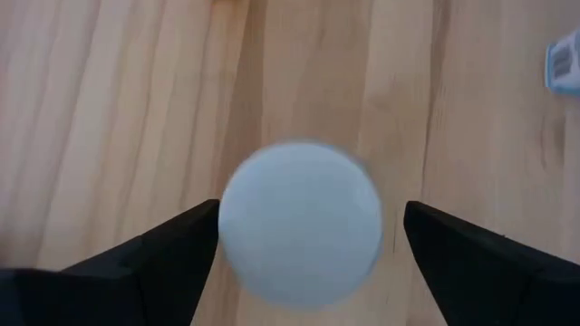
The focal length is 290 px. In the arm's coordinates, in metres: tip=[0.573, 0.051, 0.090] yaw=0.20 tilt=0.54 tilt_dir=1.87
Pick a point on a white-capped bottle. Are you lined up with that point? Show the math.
White-capped bottle: pixel (301, 222)
Where the gripper would land: (319, 217)
Offset right in the picture ~ -0.006 m
Offset up in the picture ~ -0.003 m
Picture right, in the arm's axes = (cos(yaw), sin(yaw)) = (cos(0.20), sin(0.20)) = (0.980, 0.199)
Picture up, in the arm's axes = (-sin(yaw), cos(yaw)) = (-0.199, 0.980)
Move = offset right * picture right + offset up * picture up = -0.006 * (0.980, 0.199) + (-0.003) * (-0.199, 0.980) = (-0.005, -0.004) m
New position = tip + move = (0.573, 0.051) + (-0.005, -0.004) = (0.568, 0.047) m
Distance to move = sqrt((-0.005)**2 + (-0.004)**2) = 0.006 m
Lined up (within 0.02 m)? 0.006 < 0.02, so yes
